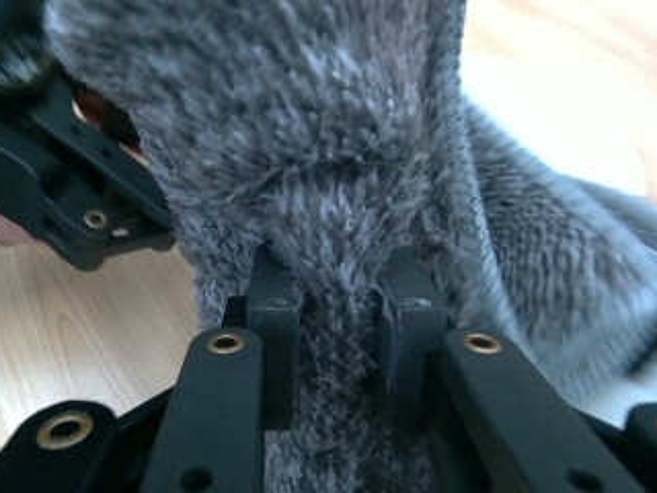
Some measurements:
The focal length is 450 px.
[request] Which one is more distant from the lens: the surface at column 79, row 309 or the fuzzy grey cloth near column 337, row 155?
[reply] the surface at column 79, row 309
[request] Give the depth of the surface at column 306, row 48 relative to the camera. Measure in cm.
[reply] roughly 7.0 centimeters
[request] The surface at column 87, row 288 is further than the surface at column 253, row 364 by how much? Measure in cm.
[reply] roughly 17.1 centimeters
